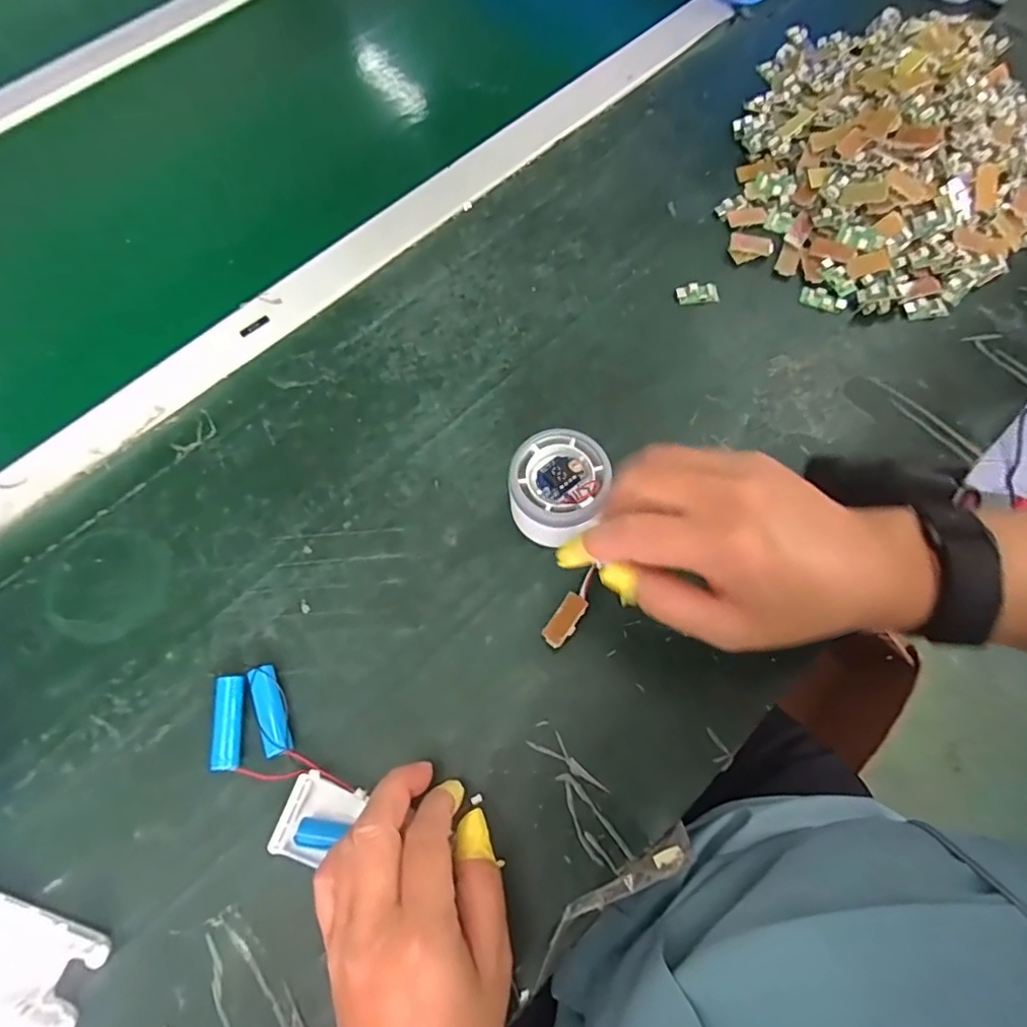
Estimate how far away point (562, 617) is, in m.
0.334
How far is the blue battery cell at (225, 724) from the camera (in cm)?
32.5
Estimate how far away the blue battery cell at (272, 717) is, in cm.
32.7
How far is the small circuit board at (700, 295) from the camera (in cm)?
43.6
